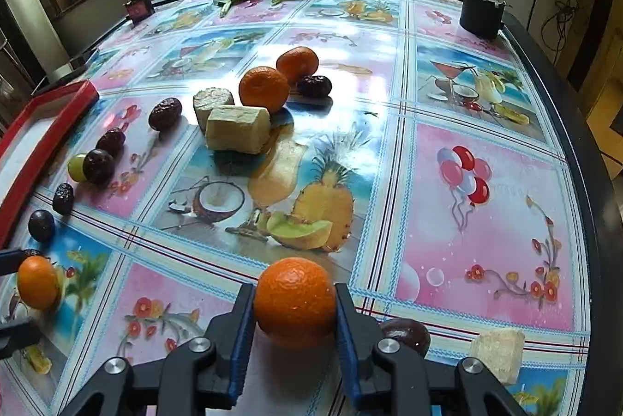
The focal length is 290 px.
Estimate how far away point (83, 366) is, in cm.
12.3
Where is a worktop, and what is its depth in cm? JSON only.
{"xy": [503, 204], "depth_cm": 13.9}
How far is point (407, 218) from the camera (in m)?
0.14
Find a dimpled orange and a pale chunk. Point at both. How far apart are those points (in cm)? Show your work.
Dimpled orange: at (295, 303), depth ~ 9.7 cm
Pale chunk: at (498, 354), depth ~ 8.2 cm
Gap across the image ~ 8.4 cm
Depth gap = 9.7 - 8.2 = 1.5 cm
Total distance = sqrt(gap across the image**2 + depth gap**2) = sqrt(8.4**2 + 1.5**2) = 8.5 cm
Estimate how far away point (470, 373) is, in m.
0.06
